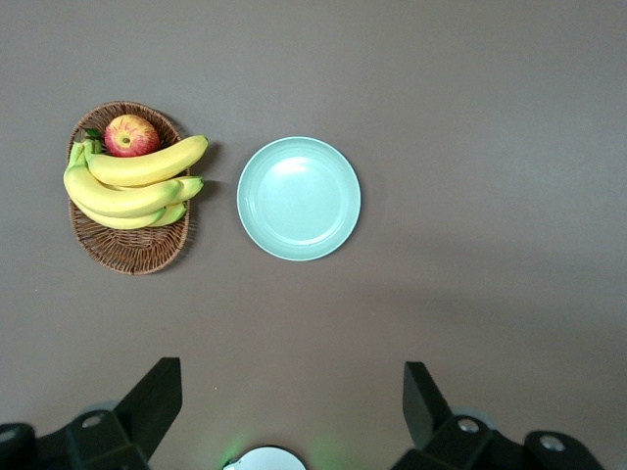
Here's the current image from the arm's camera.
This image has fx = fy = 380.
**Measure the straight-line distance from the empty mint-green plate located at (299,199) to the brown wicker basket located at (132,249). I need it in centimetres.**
Approx. 30.4 centimetres

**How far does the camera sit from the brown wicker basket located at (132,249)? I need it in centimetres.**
Approx. 65.6 centimetres

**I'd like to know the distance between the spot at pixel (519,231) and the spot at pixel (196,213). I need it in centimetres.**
Approx. 54.0 centimetres

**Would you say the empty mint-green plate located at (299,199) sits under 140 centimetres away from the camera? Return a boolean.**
True

